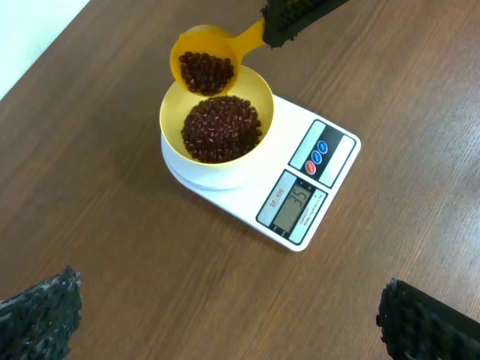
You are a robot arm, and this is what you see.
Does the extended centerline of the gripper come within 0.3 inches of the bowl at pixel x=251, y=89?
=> nope
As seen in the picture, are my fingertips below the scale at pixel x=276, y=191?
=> yep
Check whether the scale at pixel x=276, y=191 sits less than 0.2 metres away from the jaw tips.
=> nope
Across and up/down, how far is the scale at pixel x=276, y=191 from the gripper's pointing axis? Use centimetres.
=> right by 4.5, down by 9.8
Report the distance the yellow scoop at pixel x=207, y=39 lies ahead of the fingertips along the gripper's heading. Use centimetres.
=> 23.6
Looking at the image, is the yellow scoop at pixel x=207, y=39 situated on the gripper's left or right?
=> left
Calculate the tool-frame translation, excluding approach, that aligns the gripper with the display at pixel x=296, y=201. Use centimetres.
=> right by 6.7, down by 10.7
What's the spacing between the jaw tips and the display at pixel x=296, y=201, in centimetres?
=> 27.3
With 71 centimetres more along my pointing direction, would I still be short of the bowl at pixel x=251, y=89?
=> nope
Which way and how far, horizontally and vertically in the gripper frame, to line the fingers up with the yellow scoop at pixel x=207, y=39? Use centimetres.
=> left by 2.4, up by 5.8
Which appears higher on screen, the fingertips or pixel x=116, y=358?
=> the fingertips
